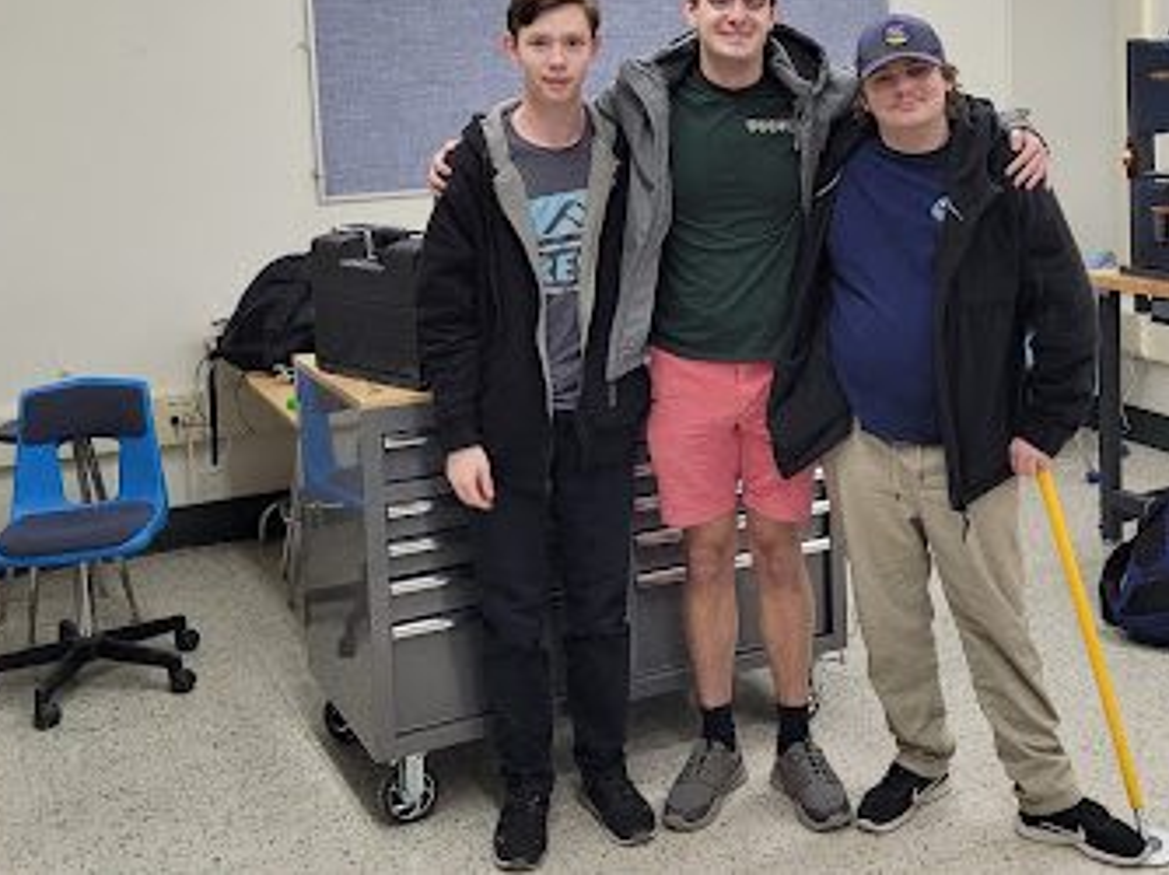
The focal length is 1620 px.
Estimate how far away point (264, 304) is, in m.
4.695
